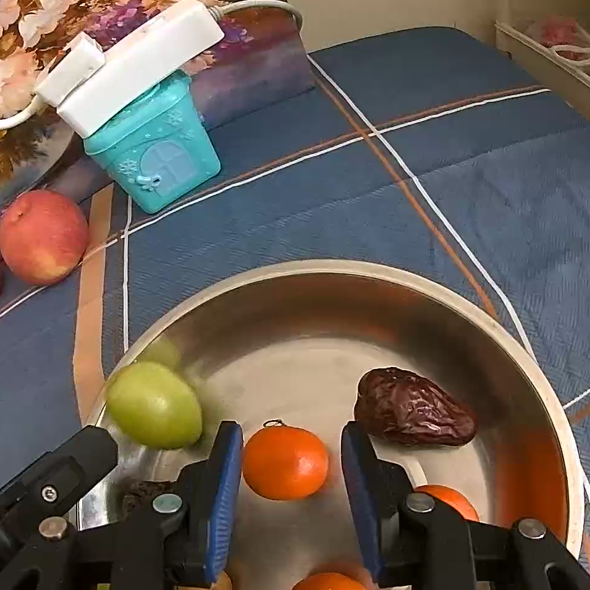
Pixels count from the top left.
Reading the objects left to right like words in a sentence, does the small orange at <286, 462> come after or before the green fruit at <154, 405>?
after

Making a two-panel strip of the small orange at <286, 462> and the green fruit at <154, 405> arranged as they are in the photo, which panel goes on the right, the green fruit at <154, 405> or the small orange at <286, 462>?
the small orange

